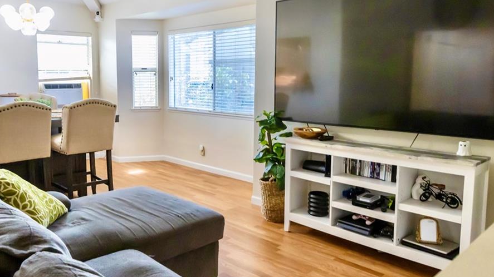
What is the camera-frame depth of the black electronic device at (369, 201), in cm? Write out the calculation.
Opposite edges: (353, 196), (382, 204)
Actual size parallel to the image plane ≈ 21.5 cm
Size in pixels = √((382 − 353)² + (204 − 196)²) = 30 px
Focal length ≈ 400 px
Distance = focal length × actual size / size in pixels = 400 × 21.5 / 30 = 286.7 cm
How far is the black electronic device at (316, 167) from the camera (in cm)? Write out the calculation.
Opposite edges: (301, 165), (330, 165)
Actual size parallel to the image plane ≈ 23.2 cm
Size in pixels = 330 − 301 = 29 px
Distance = focal length × actual size / size in pixels = 400 × 23.2 / 29 = 320.0 cm
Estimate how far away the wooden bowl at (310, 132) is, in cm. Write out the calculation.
Opposite edges: (293, 129), (326, 132)
Actual size parallel to the image plane ≈ 27.5 cm
Size in pixels = √((326 − 293)² + (132 − 129)²) = 33 px
Distance = focal length × actual size / size in pixels = 400 × 27.5 / 33 = 333.3 cm
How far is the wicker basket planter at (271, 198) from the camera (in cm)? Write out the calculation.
Opposite edges: (271, 180), (274, 223)
Actual size parallel to the image plane ≈ 37.7 cm
Size in pixels = √((274 − 271)² + (223 − 180)²) = 43 px
Distance = focal length × actual size / size in pixels = 400 × 37.7 / 43 = 350.7 cm
